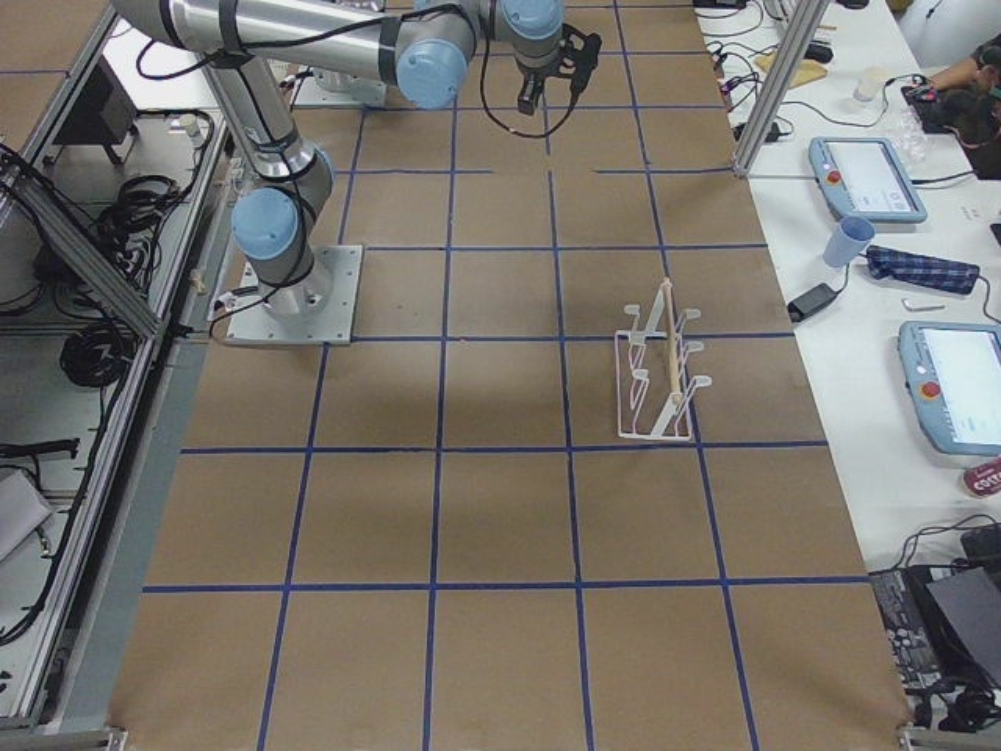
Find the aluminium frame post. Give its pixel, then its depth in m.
(795, 47), 1.130 m
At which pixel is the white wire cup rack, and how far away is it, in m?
(654, 388), 1.117 m
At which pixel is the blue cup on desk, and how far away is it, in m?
(850, 238), 1.297 m
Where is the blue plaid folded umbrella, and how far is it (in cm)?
(882, 262), 133.0 cm
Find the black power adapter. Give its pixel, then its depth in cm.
(812, 301), 128.8 cm
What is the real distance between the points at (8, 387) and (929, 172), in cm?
279.6
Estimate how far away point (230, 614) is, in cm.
92.6
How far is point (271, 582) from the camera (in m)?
0.948
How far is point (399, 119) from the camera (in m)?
1.513
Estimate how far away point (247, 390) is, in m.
1.123
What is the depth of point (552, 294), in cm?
123.1
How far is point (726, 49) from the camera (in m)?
1.763
